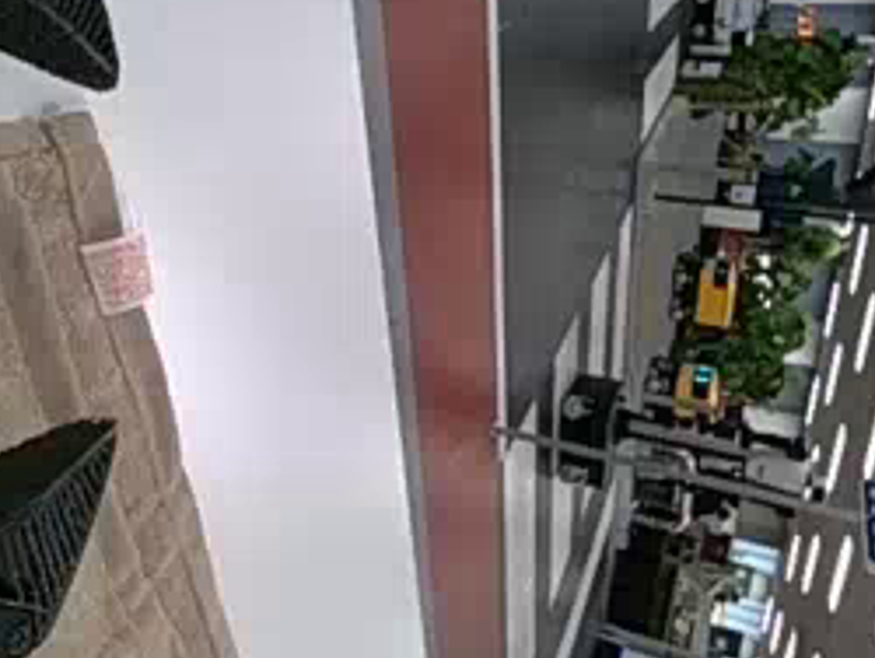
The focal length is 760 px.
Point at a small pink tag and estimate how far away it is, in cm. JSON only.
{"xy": [120, 271], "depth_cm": 25.4}
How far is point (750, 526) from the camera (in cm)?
1035.0
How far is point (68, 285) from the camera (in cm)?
24.3
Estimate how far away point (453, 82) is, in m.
2.67
